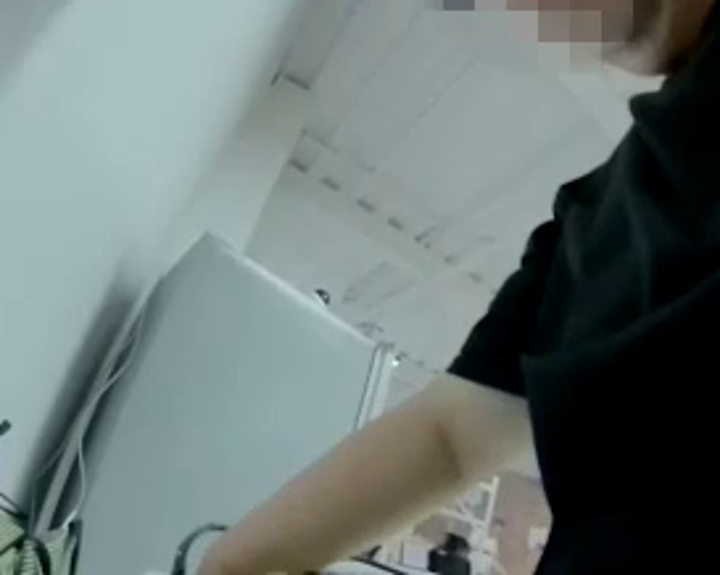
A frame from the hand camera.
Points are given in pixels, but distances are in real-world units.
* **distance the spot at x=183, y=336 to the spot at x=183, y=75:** 454 millimetres.
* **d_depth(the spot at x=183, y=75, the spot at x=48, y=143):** 308 millimetres.
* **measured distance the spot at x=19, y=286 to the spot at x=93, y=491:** 375 millimetres.
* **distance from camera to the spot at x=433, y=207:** 2556 millimetres.
